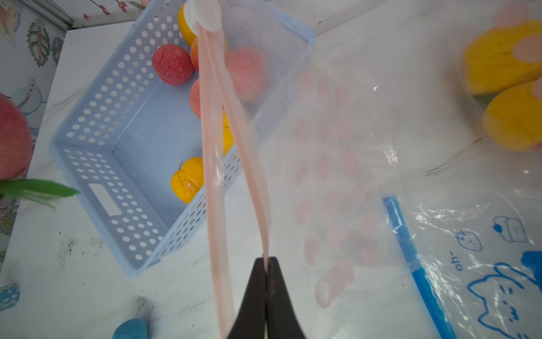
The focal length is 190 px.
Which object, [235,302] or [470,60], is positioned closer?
[470,60]

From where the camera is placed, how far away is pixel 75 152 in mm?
301

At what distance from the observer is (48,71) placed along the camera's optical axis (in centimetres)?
47.8

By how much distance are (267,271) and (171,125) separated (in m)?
0.316

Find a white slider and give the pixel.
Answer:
(205, 14)

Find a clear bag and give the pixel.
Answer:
(322,141)

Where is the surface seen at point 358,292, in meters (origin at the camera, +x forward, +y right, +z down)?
(0.232, 0.116, 0.148)

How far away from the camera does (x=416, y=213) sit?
230mm

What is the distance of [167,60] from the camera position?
11.48 inches

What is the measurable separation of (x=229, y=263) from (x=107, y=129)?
298 millimetres

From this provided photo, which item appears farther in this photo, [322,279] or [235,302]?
[235,302]

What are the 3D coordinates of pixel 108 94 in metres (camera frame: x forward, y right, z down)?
(0.300, -0.248, -0.101)

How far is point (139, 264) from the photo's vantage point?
228 millimetres

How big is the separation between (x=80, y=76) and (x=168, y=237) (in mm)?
445

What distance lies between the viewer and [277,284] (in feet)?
0.246

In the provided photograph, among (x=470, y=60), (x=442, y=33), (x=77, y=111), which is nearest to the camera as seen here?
(x=470, y=60)

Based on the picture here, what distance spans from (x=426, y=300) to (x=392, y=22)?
340mm

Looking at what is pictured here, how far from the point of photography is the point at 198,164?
250 mm

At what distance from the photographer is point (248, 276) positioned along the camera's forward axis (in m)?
0.266
